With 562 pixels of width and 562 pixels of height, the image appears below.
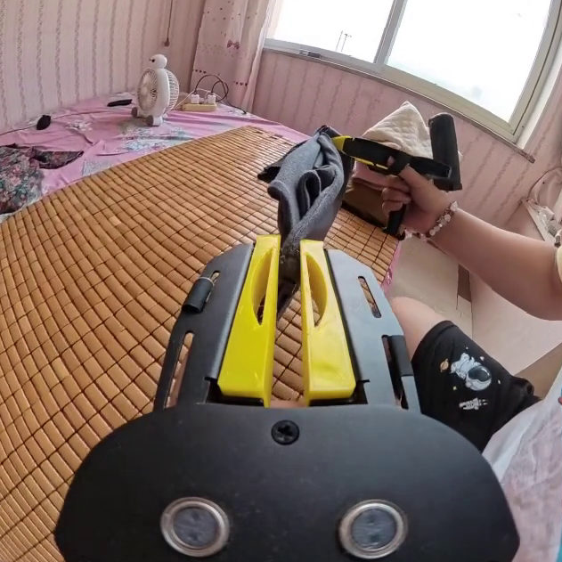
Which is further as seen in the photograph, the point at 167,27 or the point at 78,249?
the point at 167,27

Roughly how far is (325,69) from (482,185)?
1.218 metres

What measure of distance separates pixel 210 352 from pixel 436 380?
0.366 meters

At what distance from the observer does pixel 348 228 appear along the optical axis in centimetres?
62.0

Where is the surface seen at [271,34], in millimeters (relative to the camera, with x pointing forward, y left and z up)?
(1218, 104, 1730)

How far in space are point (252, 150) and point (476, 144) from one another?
127.6 centimetres

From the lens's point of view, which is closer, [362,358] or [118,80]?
[362,358]

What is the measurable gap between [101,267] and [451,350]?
0.619 meters

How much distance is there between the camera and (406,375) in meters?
0.068

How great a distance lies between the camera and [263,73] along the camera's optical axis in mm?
1339

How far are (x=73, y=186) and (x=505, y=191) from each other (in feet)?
6.648

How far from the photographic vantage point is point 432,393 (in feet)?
1.014

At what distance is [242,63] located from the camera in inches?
48.09

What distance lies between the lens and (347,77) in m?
1.135

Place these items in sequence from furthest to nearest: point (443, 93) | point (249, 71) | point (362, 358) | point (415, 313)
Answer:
1. point (249, 71)
2. point (443, 93)
3. point (415, 313)
4. point (362, 358)

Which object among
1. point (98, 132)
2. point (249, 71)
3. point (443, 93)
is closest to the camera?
point (98, 132)

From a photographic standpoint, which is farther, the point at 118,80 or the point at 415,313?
the point at 118,80

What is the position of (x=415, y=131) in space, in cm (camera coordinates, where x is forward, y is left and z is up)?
(58.8, -40.3, 43.2)

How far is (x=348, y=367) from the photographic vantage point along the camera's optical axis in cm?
7.1

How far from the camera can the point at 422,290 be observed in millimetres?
1270

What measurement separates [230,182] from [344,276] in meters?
0.647

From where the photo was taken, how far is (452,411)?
27.5cm

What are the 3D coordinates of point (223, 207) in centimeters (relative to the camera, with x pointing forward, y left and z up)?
(58.3, 14.0, 17.4)
